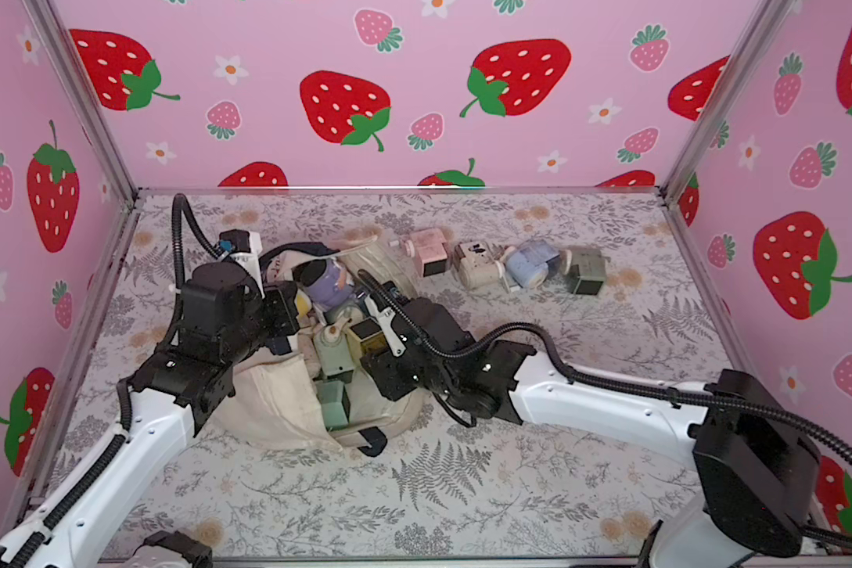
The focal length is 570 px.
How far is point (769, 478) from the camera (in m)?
0.45
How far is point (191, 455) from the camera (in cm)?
88.1
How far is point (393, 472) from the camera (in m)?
0.87
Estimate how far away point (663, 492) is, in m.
0.84
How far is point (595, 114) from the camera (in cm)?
113.1
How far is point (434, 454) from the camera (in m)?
0.88
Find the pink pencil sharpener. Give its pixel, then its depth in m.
(429, 243), 1.076 m
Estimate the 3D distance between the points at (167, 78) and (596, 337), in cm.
91.6
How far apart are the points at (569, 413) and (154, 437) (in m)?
0.39
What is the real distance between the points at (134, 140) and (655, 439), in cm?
106.4
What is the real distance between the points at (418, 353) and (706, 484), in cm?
29.8
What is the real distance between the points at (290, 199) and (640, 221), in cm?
73.8
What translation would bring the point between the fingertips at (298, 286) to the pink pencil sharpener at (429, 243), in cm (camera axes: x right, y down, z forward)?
21.5, -6.3, 26.0
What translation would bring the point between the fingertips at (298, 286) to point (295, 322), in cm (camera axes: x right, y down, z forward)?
0.9, 3.8, -10.1
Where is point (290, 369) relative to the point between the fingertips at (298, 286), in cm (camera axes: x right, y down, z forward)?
-0.2, 10.4, -6.8
